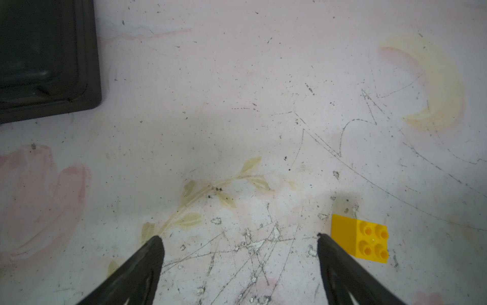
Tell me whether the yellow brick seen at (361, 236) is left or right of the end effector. right
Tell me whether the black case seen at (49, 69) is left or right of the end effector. left
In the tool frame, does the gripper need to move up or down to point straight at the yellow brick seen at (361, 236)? down
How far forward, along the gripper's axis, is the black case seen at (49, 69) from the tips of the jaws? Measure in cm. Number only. 8.7
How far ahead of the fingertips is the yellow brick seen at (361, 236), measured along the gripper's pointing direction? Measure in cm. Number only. 4.6
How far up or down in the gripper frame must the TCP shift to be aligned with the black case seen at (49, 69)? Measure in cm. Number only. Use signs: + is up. 7.9
